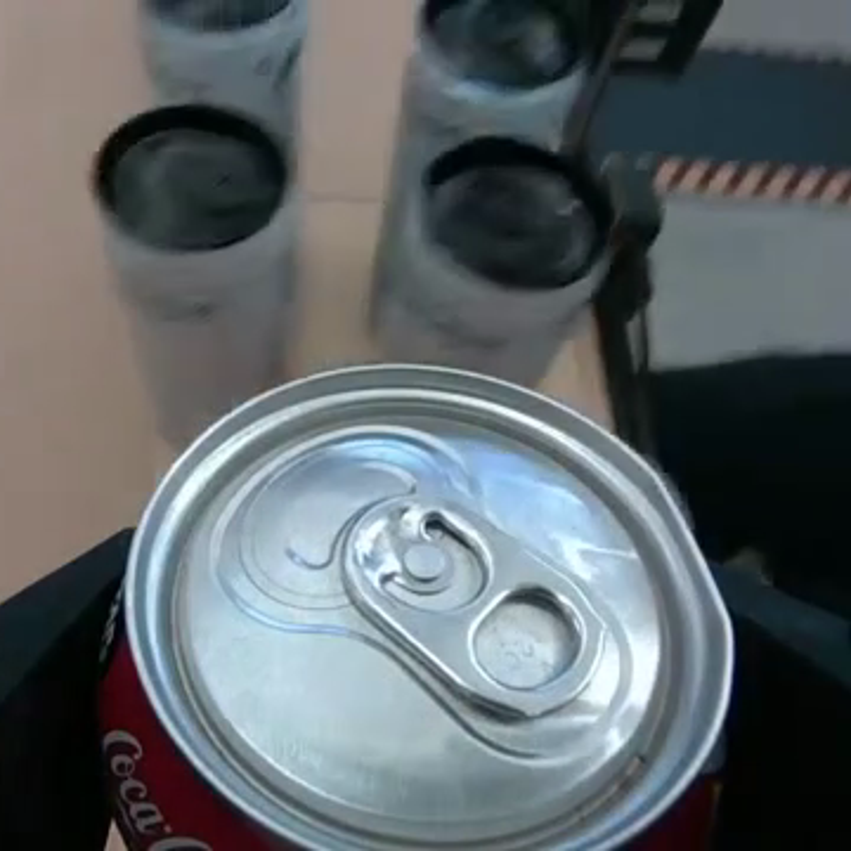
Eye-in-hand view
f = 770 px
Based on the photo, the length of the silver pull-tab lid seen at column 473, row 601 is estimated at 27 millimeters.
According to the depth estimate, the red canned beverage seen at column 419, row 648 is 74 millimeters from the camera.
